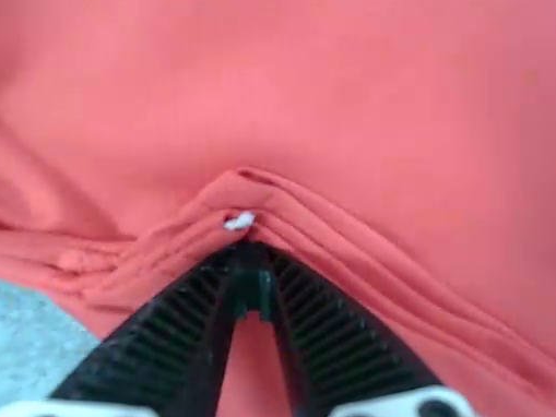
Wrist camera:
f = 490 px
Give me the depth of the spot at column 549, row 415. I need it in centimetres. A rough figure will do.

14 cm

Give me the depth of the spot at column 48, row 132. I need it in centimetres. A rough figure will do.

11 cm

Give me the depth of the spot at column 119, row 27. I need it in centimetres. A rough figure will do.

11 cm

Give me the depth of the spot at column 54, row 16. I need it in centimetres. A rough figure will do.

11 cm

Give me the depth of the spot at column 352, row 209. I need it in centimetres. A rough figure will do.

12 cm

